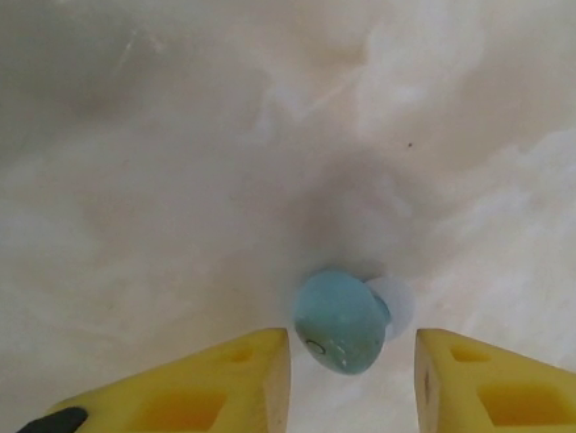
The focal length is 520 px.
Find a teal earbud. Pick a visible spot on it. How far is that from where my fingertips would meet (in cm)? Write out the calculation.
Where the fingertips would meet: pixel (353, 353), depth ≈ 9.3 cm
Teal earbud: pixel (342, 321), depth ≈ 9.0 cm
Ahead = object depth − fingertip depth = 9.0 − 9.3 = -0.3 cm
Right of the fingertips ≈ -0.2 cm
Down from the fingertips ≈ -0.7 cm
Total distance = √(ahead² + right² + down²) = √((-0.3)² + (-0.2)² + (-0.7)²) = 0.8 cm
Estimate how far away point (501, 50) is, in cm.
10.1
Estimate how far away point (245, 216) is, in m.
0.085
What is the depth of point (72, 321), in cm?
7.6
